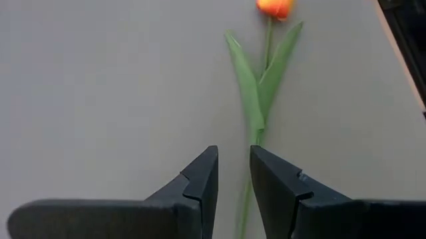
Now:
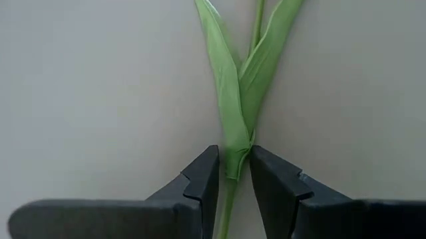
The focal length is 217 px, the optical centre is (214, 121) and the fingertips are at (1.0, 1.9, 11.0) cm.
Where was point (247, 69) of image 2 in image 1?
[264, 80]
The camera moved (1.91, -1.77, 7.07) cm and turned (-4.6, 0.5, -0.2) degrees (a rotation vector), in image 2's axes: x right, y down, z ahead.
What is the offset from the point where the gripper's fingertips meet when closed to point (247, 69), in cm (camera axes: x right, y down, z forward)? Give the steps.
Same point in image 1: (264, 80)
Lens distortion: small, but the parallax is too slight for a reliable depth
Estimated depth: about 10.2 cm
Right of the camera = (x - centre x) * depth / focal length = (247 - 214) * 10.2 / 217 = 1.6 cm
Down from the camera = (y - centre y) * depth / focal length = (69 - 121) * 10.2 / 217 = -2.4 cm
Offset = (right, down, depth) - fingertips = (1.6, -2.4, 10.2) - (1.0, 1.9, 11.0) = (0.6, -4.3, -0.8) cm
Between the fingers? no
